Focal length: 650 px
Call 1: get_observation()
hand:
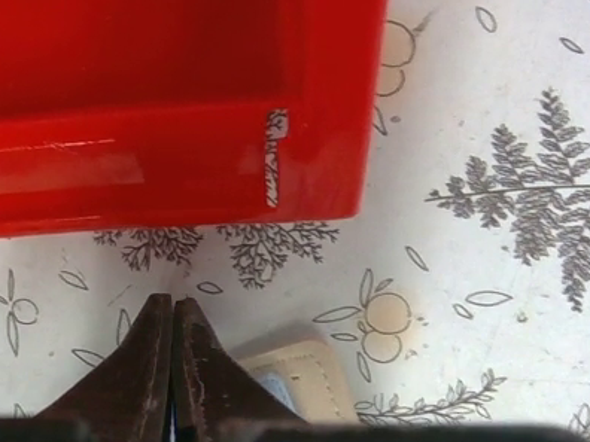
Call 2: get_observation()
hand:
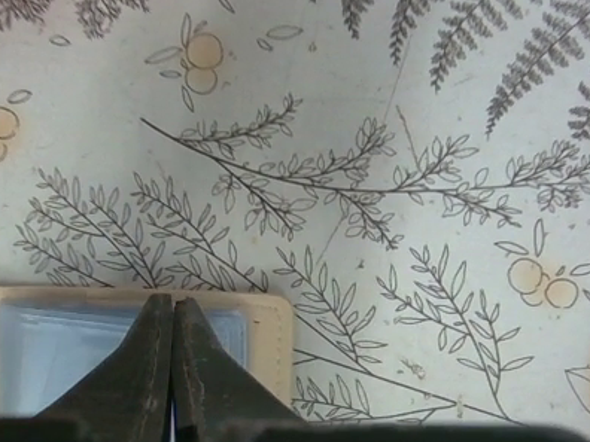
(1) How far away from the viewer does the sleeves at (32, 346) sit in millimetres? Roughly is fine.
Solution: 174
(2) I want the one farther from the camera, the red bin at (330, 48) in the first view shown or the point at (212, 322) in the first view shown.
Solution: point at (212, 322) in the first view shown
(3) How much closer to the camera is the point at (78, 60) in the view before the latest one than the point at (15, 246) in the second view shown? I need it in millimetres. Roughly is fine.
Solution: 34
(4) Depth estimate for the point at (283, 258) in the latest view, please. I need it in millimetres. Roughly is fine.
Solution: 181
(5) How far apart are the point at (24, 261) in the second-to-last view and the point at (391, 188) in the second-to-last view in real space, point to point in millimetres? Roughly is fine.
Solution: 88
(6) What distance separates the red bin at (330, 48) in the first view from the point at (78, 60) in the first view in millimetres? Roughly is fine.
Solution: 79
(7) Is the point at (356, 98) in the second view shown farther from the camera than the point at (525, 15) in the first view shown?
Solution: yes
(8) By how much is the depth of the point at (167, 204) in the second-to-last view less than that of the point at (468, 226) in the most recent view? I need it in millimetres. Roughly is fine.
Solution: 65
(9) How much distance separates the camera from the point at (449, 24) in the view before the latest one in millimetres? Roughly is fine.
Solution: 147
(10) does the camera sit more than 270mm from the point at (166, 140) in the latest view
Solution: no
